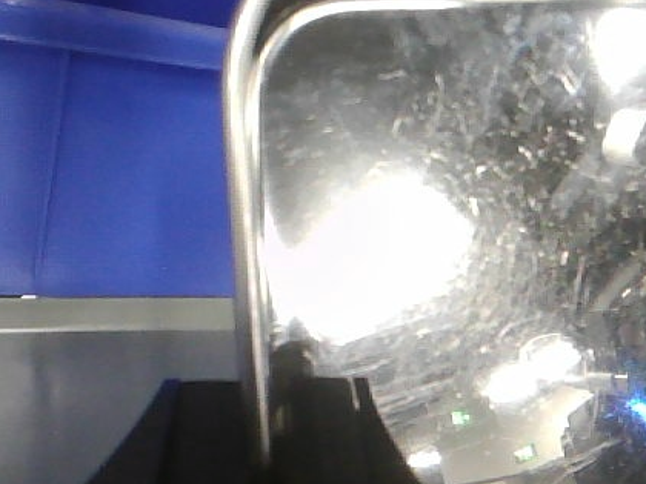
Please report the distance between the lens and the spot at (162,338).
A) 42.6 centimeters
B) 26.4 centimeters
A)
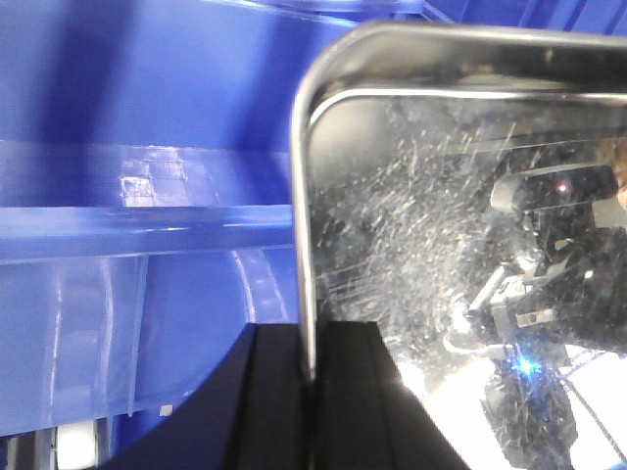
Please report the distance between the lens and the silver tray at pixel (441,246).
A) 7.1 centimeters
B) 33.3 centimeters
C) 72.2 centimeters
D) 15.4 centimeters
D)
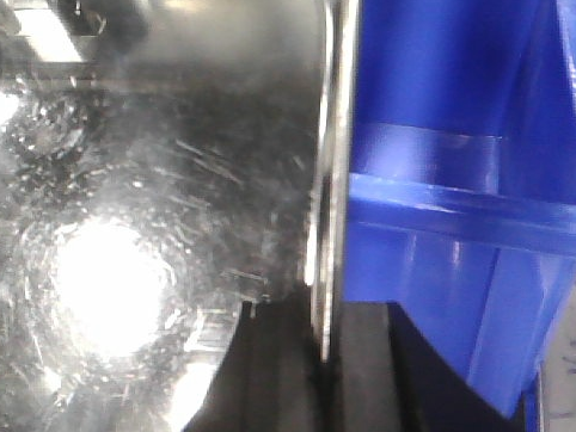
Please report the distance between the lens and the tray at pixel (466,155).
A) 28.9 centimeters
B) 237.4 centimeters
C) 117.6 centimeters
D) 58.3 centimeters
D)
